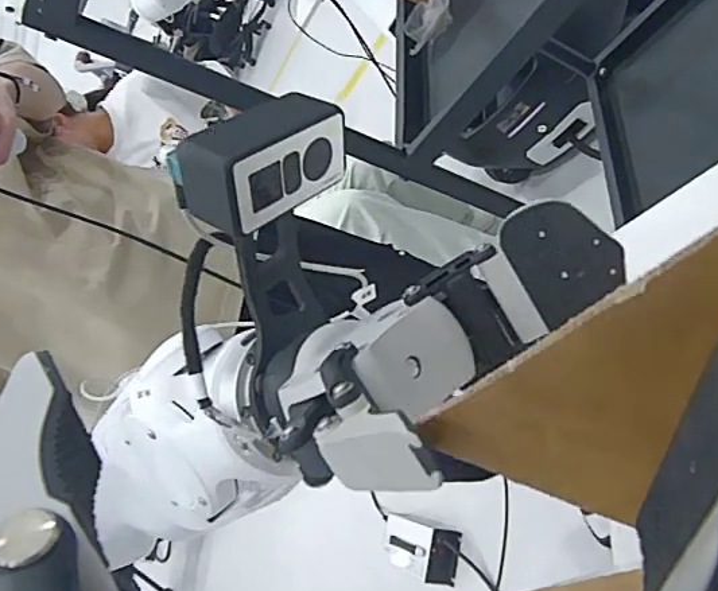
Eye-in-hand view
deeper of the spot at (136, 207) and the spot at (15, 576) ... spot at (136, 207)
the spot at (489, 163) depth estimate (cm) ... 132.4
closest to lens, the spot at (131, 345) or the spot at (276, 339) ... spot at (276, 339)
